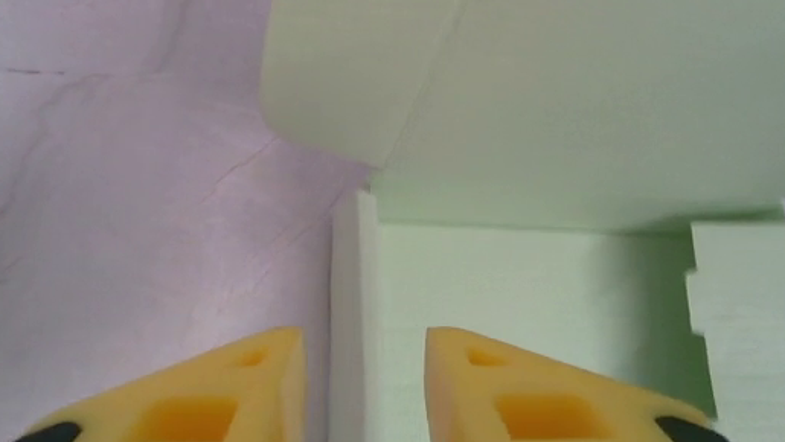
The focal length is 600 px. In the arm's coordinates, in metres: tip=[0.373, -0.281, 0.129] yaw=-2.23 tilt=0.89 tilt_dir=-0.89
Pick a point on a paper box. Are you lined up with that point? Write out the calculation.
Paper box: at (634, 107)
Spot straight below the gripper: (272, 376)
Offset right in the image: about 0.071 m
Offset up in the image: about 0.058 m
Image right, in the arm's axes = (cos(yaw), sin(yaw)) = (cos(-2.23), sin(-2.23)) = (-0.612, -0.790)
Image up, in the arm's axes = (-sin(yaw), cos(yaw)) = (0.790, -0.612)
Move = offset right * image right + offset up * image up = 0.071 * (-0.612, -0.790) + 0.058 * (0.790, -0.612) = (0.002, -0.092) m
New position = tip + move = (0.373, -0.281) + (0.002, -0.092) = (0.375, -0.373) m
Distance to move = sqrt(0.002^2 + (-0.092)^2) = 0.092 m
Lined up (within 0.02 m)? 0.092 >= 0.02, so no
